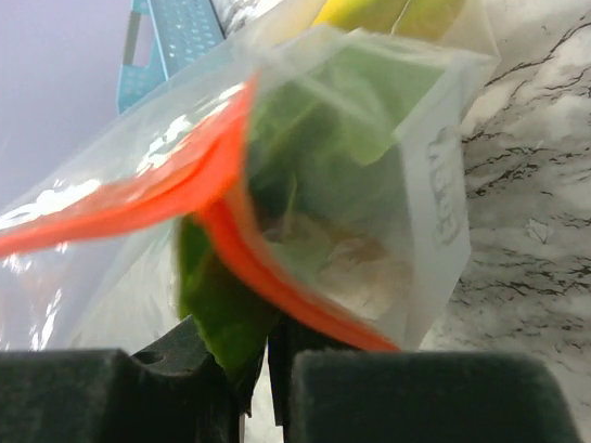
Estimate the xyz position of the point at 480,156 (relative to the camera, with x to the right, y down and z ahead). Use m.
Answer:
(0.086, -0.030, 0.200)

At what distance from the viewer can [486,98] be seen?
19.8 cm

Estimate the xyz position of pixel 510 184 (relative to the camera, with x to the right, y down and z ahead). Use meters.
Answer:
(0.093, -0.016, 0.188)

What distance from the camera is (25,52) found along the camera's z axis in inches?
24.45

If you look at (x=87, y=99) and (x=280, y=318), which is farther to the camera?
(x=87, y=99)

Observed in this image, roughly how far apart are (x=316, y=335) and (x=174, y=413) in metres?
0.046

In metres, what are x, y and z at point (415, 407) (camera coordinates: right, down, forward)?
(0.009, 0.014, 0.032)

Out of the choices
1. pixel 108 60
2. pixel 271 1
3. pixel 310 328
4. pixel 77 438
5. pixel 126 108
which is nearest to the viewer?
pixel 77 438

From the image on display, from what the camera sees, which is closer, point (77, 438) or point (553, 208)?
point (77, 438)

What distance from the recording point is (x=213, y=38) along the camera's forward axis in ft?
1.516

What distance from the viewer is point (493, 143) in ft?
0.639

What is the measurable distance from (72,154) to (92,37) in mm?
192

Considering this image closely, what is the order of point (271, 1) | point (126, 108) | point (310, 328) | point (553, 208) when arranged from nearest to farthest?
point (310, 328) < point (553, 208) < point (271, 1) < point (126, 108)

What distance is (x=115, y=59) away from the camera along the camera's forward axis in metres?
0.686

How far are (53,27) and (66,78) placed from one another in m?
0.078

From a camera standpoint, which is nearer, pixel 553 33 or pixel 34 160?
pixel 553 33

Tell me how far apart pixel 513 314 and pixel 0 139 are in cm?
69.3

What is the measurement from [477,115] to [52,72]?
66.0 centimetres

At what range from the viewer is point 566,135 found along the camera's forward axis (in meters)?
0.168

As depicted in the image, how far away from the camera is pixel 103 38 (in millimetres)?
676

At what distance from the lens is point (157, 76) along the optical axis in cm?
61.6

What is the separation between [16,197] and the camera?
0.618 m
